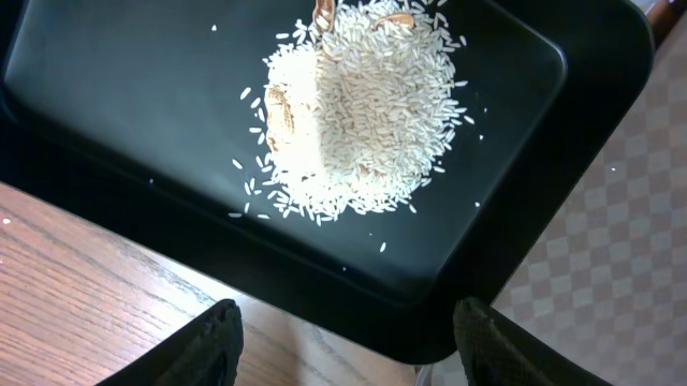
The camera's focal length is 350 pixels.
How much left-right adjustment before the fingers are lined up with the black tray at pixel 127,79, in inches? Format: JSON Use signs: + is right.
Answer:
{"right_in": -4.3}
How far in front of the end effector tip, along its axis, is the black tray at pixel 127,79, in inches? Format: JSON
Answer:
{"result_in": 4.3}
